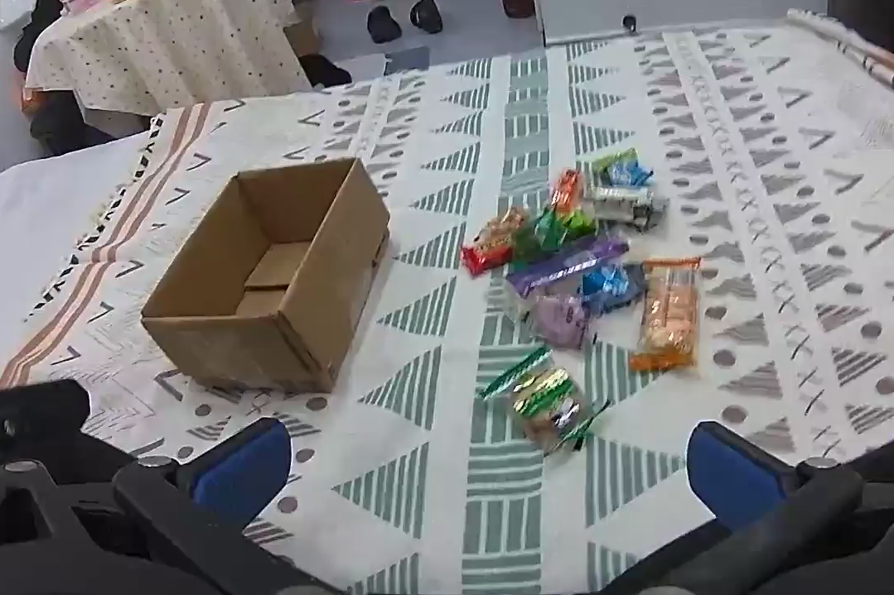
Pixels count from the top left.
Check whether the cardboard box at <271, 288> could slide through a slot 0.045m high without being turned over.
No
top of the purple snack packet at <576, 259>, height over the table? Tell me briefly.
Its top is 0.030m up.
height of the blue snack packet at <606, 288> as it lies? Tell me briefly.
I'd say 0.036m.
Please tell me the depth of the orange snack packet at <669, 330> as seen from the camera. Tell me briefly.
Approximately 0.440m.
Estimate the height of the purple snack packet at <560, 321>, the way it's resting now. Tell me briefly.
It's 0.035m tall.
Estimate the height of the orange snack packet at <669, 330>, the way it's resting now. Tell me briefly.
It's 0.025m tall.
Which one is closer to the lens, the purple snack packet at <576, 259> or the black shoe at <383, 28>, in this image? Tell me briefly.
The purple snack packet is in front.
